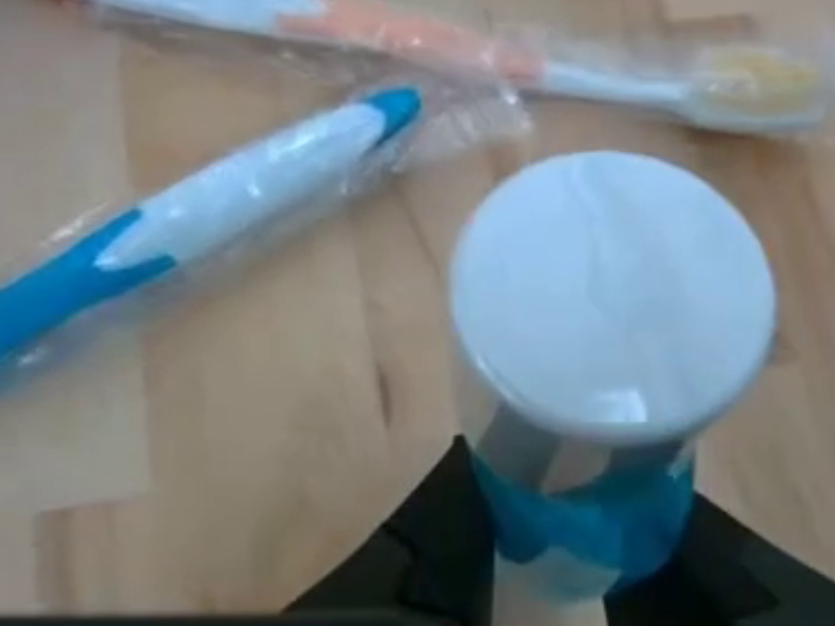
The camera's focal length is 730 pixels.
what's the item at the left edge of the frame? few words blue and white toothbrush in plastic wrap
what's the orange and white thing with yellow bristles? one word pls Toothbrush
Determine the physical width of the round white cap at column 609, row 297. 0.025 m wide.
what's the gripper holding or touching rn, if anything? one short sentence It's holding a clear and blue container with a round white top.
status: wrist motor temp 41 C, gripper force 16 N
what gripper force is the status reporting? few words 16 N
